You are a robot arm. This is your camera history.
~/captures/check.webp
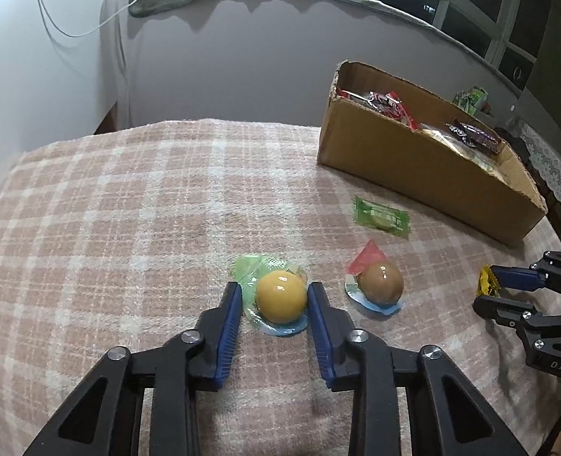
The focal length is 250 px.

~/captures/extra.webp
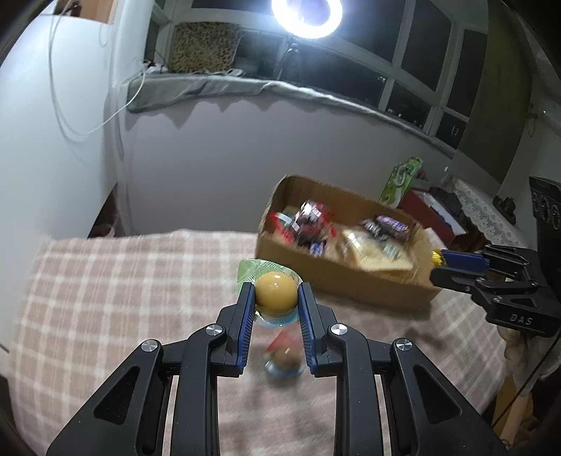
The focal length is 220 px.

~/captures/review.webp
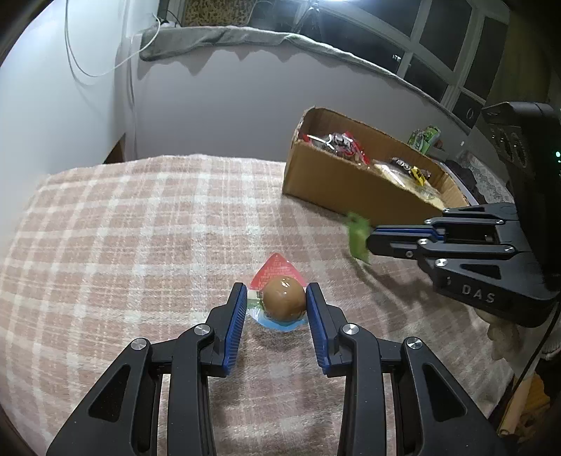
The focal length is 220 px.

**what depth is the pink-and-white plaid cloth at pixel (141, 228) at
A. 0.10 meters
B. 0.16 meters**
B.

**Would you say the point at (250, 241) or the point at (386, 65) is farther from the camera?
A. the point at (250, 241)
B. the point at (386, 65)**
B.

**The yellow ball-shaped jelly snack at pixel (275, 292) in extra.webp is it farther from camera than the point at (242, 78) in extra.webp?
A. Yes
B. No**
B.

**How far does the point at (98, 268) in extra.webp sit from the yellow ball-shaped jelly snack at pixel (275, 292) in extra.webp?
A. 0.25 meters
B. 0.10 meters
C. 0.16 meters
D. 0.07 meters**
A.

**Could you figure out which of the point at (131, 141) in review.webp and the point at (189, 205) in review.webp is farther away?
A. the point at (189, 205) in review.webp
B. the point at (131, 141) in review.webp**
B.

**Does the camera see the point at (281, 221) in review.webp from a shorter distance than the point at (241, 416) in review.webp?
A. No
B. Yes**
A.

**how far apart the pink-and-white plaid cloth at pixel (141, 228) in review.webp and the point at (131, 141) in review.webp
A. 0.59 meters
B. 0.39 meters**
A.

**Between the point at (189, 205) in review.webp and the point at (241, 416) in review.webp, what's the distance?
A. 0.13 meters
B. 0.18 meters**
B.

